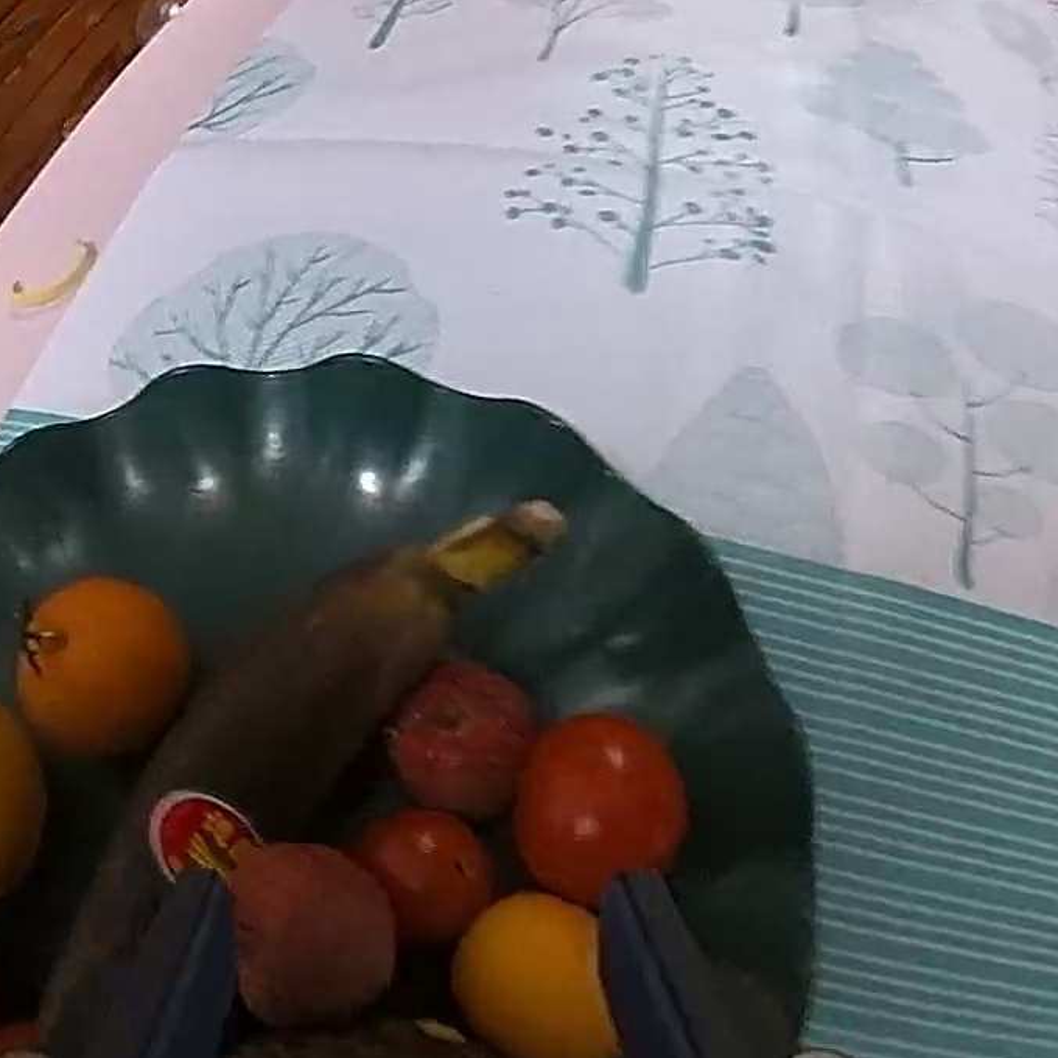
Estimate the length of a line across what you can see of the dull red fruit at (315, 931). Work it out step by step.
Actual size ≈ 3.2 cm
Endpoints: (307, 843), (324, 1026)
Size in pixels = √((324 - 307)² + (1026 - 843)²) = 184 px
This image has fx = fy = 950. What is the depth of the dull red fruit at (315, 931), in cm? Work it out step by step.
Distance from the camera = focal length · actual size / size in pixels = 950 · 3.2 / 184 = 16.5 cm
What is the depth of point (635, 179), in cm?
27.0
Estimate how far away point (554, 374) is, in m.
0.24
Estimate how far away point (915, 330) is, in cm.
23.5
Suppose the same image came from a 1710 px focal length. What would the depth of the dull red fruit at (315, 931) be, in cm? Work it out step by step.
Distance from the camera = focal length · actual size / size in pixels = 1710 · 3.2 / 184 = 29.7 cm
